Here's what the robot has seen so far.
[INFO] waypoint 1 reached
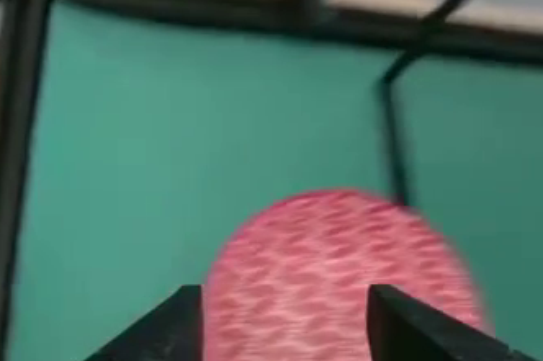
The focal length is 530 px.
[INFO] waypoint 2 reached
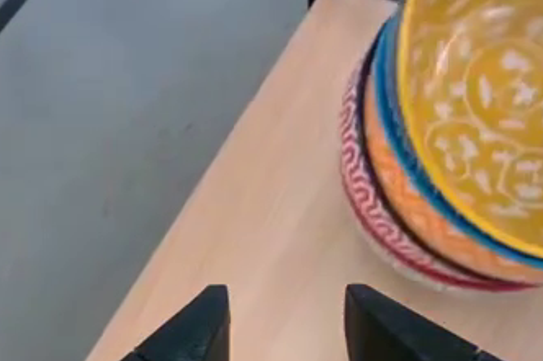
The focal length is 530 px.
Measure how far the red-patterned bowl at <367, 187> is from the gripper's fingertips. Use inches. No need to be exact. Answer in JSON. {"answer_in": 4}
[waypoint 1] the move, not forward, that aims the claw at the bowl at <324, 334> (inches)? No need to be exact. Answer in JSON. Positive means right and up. {"right_in": 1, "up_in": -3}
